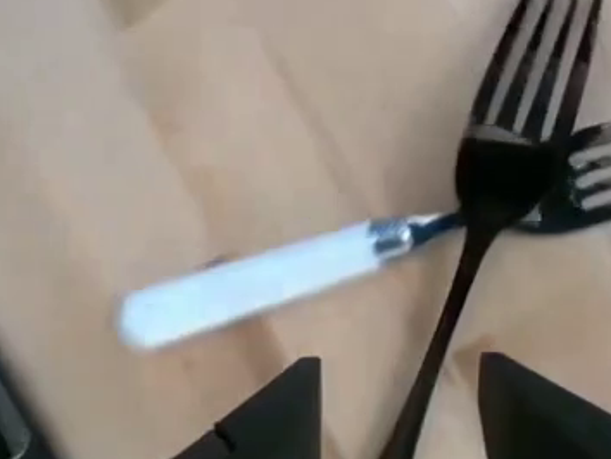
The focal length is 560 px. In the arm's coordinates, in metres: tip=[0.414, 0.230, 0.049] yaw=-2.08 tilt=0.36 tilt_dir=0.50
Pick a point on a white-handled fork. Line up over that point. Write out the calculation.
White-handled fork: pixel (289, 273)
Where the gripper would land: (440, 326)
Offset right in the picture ≈ -0.043 m
Offset up in the picture ≈ 0.013 m
Picture right, in the arm's axes = (cos(yaw), sin(yaw)) = (cos(-2.08), sin(-2.08)) = (-0.487, -0.873)
Picture up, in the arm's axes = (-sin(yaw), cos(yaw)) = (0.873, -0.487)
Move = offset right × picture right + offset up × picture up = -0.043 × (-0.487, -0.873) + 0.013 × (0.873, -0.487) = (0.032, 0.031) m
Goal = tip + move = (0.414, 0.230) + (0.032, 0.031) = (0.446, 0.261) m
Distance to move = √(0.032² + 0.031²) = 0.045 m
Lined up already (within 0.02 m)? 0.045 ≥ 0.02, so no
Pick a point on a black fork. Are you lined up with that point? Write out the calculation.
Black fork: pixel (449, 313)
Where the gripper would land: (440, 326)
Offset right in the picture ≈ 0.003 m
Offset up in the picture ≈ 0.004 m
Picture right, in the arm's axes = (cos(yaw), sin(yaw)) = (cos(-2.08), sin(-2.08)) = (-0.487, -0.873)
Picture up, in the arm's axes = (-sin(yaw), cos(yaw)) = (0.873, -0.487)
Move = offset right × picture right + offset up × picture up = 0.003 × (-0.487, -0.873) + 0.004 × (0.873, -0.487) = (0.002, -0.005) m
Goal = tip + move = (0.414, 0.230) + (0.002, -0.005) = (0.416, 0.225) m
Distance to move = √(0.002² + (-0.005)²) = 0.005 m
Lined up (within 0.02 m)? 0.005 < 0.02, so yes
